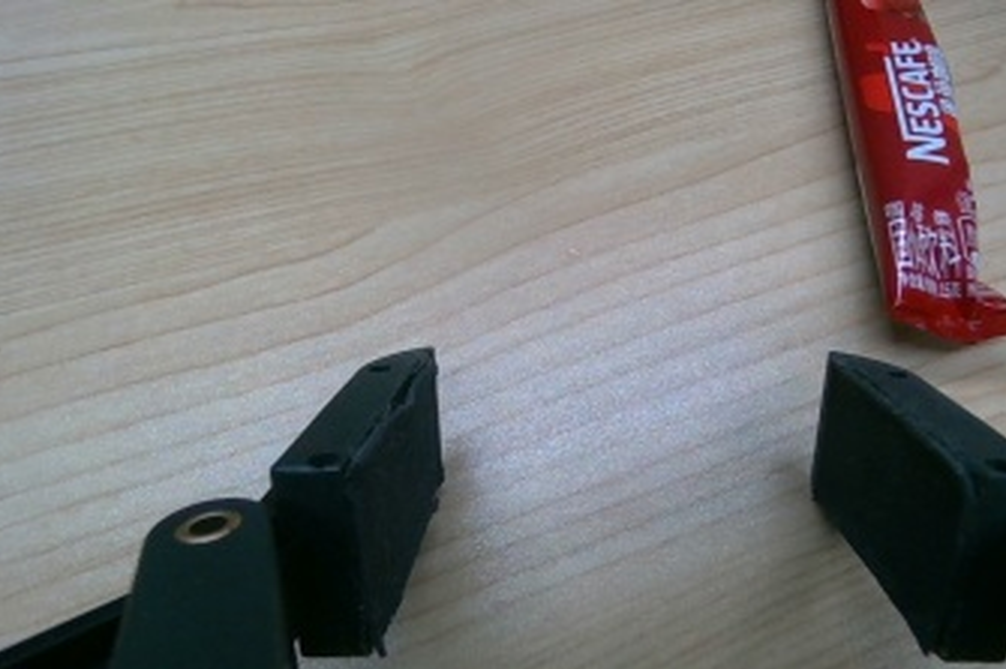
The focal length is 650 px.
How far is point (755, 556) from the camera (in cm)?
10.3
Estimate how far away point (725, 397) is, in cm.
11.6
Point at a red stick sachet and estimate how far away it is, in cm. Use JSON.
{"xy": [893, 67], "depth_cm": 14.0}
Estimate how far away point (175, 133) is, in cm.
14.8
